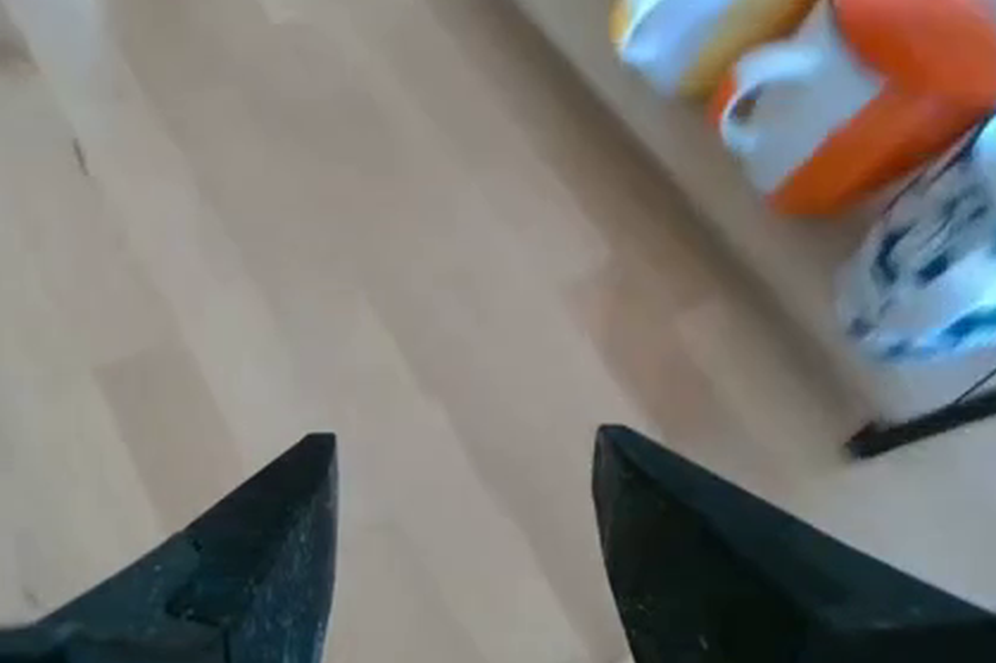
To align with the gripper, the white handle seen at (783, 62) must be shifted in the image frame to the left.
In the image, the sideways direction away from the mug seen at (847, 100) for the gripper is left.
